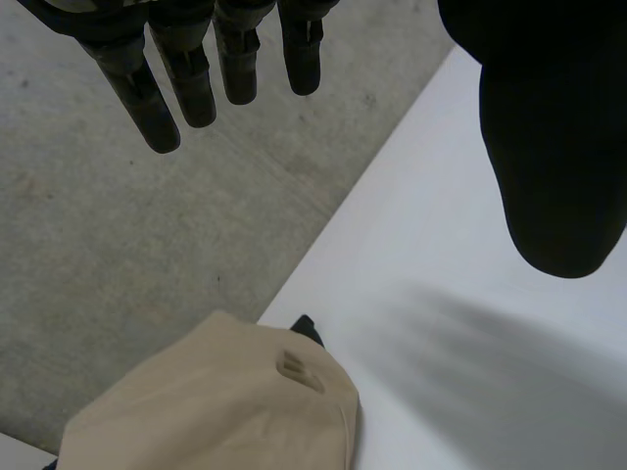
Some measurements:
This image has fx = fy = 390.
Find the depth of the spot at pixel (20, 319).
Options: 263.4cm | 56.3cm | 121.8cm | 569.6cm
56.3cm
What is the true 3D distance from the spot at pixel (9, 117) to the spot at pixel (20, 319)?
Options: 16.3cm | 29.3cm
29.3cm
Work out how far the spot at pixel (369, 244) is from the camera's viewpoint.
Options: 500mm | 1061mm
500mm
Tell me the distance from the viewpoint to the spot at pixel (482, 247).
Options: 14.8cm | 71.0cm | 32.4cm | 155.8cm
32.4cm
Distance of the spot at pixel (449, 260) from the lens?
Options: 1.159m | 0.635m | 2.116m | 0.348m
0.348m
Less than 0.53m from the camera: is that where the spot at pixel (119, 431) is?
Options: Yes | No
Yes
